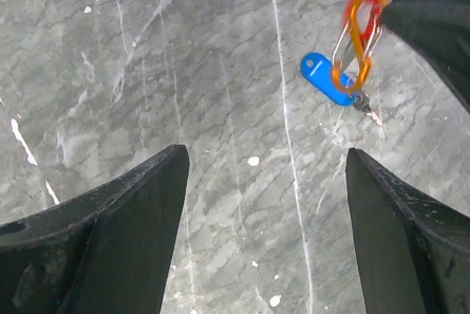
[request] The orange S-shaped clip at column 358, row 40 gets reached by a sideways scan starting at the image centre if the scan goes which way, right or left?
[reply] Right.
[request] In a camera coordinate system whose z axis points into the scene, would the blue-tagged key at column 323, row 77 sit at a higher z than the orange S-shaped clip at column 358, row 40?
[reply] Yes.
